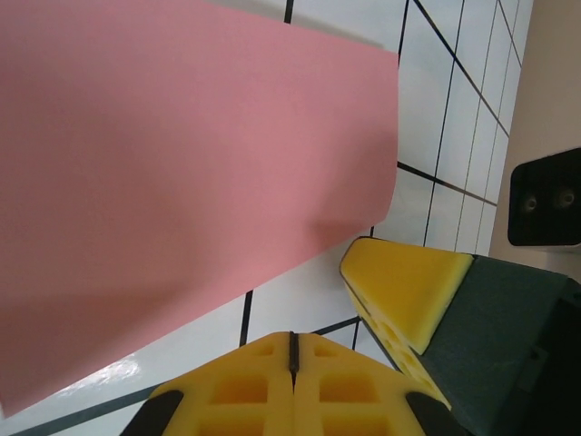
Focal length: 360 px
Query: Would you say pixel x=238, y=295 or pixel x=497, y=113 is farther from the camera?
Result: pixel x=497, y=113
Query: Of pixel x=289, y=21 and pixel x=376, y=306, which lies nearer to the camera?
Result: pixel x=376, y=306
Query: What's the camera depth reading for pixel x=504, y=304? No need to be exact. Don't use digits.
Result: eleven centimetres
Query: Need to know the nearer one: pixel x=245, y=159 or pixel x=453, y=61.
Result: pixel x=245, y=159
